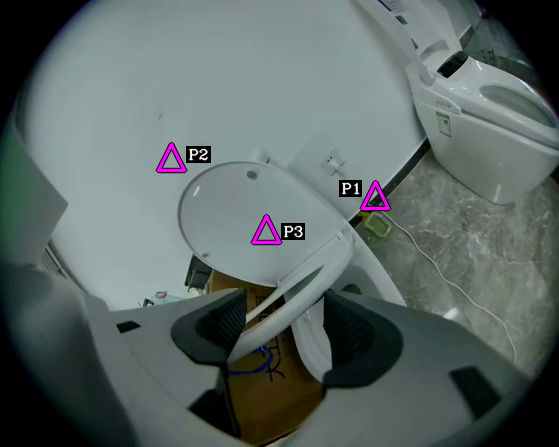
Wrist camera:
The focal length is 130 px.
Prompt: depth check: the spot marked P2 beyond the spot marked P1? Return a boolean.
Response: false

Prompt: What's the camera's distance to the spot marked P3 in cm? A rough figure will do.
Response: The camera is separated from the spot marked P3 by 33 centimetres.

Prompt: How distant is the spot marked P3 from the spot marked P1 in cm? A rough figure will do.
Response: The segment joining the spot marked P1 and the spot marked P3 has a length of 68 centimetres.

